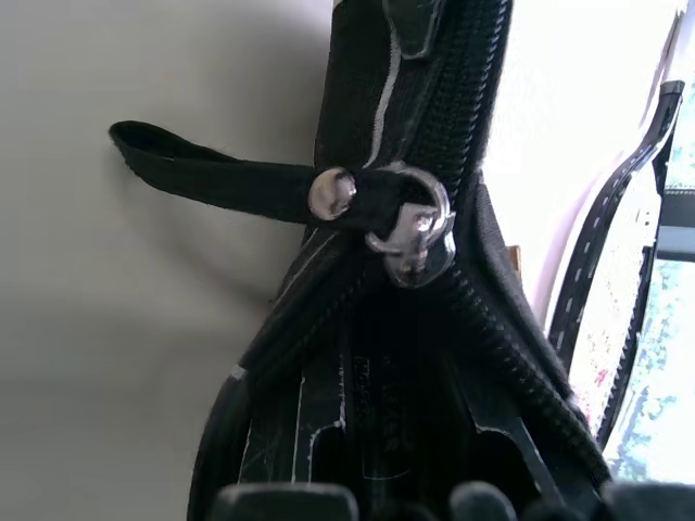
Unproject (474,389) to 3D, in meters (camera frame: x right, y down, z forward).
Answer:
(0.019, 0.019, 0.063)

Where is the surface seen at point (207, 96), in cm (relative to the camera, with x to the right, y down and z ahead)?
(-3.3, -4.1, 10.5)

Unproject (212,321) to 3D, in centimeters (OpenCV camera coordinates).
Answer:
(-3.4, 1.6, 11.2)

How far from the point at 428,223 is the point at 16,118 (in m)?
0.081

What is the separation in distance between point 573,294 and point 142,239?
25.3 centimetres

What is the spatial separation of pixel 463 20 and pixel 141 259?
0.082 meters

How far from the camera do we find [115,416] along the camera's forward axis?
0.325ft

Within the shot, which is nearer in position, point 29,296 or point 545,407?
point 545,407

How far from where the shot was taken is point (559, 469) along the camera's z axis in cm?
6.0

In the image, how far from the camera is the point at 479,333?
0.064 m

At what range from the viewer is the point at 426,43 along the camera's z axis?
0.067m

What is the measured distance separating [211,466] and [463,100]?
0.221 feet

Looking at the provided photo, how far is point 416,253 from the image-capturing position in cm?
6.3

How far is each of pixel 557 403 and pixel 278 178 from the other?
2.12 inches

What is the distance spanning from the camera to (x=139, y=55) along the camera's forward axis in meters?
0.094

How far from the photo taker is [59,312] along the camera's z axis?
9.0 cm

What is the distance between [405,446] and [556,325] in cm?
23.0

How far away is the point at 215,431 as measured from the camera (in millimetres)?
65

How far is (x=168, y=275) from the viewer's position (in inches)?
4.07

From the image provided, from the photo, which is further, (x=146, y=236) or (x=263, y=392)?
(x=146, y=236)

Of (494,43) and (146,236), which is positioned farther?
(146,236)
